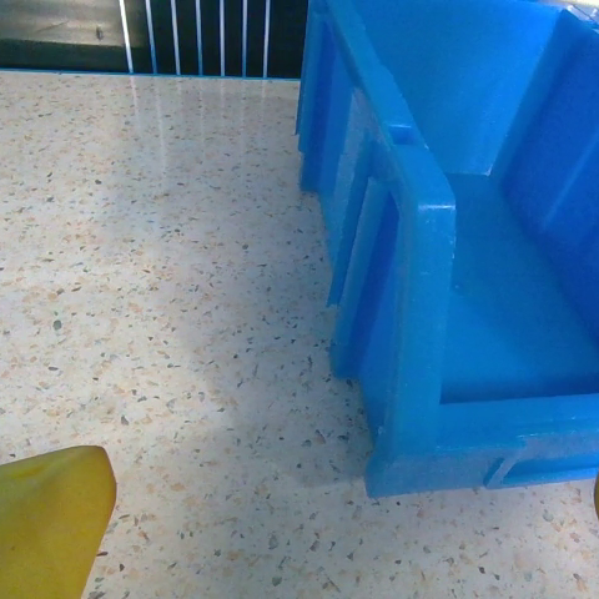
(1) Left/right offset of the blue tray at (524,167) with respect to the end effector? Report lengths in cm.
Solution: Right: 10.9 centimeters.
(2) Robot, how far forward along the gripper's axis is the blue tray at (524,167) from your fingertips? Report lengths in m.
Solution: 0.250 meters.
